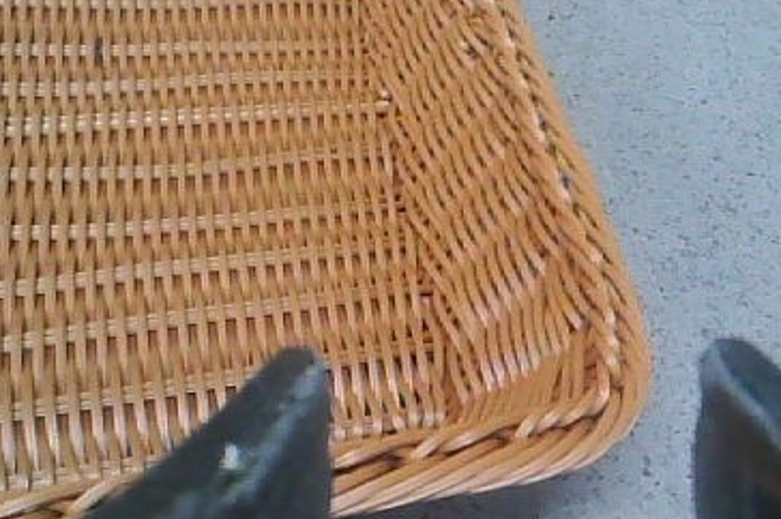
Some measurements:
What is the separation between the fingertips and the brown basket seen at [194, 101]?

27.2 centimeters

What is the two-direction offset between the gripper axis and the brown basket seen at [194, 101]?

10.4 centimeters to the left / 3.4 centimeters down

